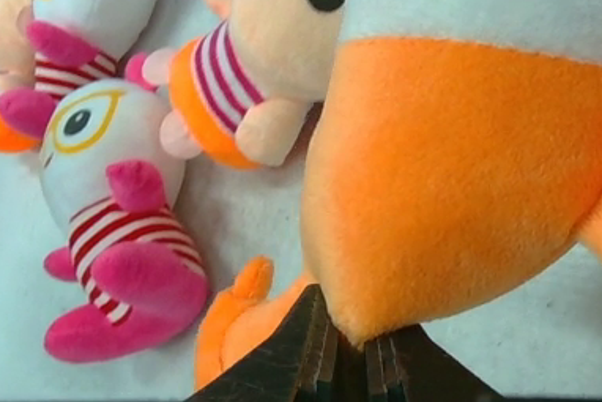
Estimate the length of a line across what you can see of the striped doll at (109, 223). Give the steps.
True size ≈ 17.7 cm
Endpoints: (85, 85), (133, 352)
Apparent size = √((133 − 85)² + (352 − 85)²) = 271 px
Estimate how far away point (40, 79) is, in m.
0.49
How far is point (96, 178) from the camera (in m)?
0.38
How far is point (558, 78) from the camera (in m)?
0.11
